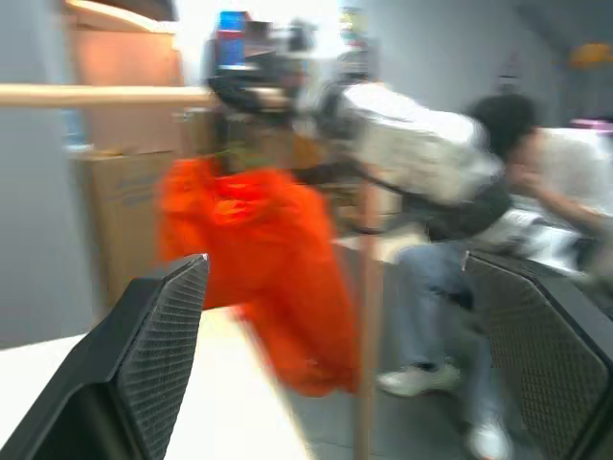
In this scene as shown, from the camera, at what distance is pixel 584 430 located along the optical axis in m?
0.063

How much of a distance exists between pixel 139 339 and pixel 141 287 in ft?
0.047

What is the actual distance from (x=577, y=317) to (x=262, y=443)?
328 millimetres

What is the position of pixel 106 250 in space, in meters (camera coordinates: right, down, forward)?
(-0.469, 0.041, 0.882)

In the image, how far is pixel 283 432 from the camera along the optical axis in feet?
1.118

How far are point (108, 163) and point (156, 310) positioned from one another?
913 mm

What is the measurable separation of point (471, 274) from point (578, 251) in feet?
0.875

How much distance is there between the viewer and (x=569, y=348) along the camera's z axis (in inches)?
2.58

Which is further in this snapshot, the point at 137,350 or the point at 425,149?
the point at 425,149

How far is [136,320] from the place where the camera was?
0.219 feet

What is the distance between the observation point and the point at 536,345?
74 mm

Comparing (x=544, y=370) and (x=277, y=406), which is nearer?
(x=544, y=370)

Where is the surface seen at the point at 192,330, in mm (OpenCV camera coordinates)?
(-27, 23, 90)

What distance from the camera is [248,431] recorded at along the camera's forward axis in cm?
34.7

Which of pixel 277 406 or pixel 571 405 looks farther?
pixel 277 406

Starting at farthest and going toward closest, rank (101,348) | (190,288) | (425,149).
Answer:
(425,149) > (190,288) > (101,348)

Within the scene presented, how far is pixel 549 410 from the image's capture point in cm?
7.0

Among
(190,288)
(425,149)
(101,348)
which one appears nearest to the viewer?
(101,348)

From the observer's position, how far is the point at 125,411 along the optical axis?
6.0 centimetres

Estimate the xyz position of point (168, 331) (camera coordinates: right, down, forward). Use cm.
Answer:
(-2.7, 1.9, 7.4)

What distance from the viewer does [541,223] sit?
31.6 cm

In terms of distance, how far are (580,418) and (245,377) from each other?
39.8cm

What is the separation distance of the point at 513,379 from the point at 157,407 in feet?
0.240
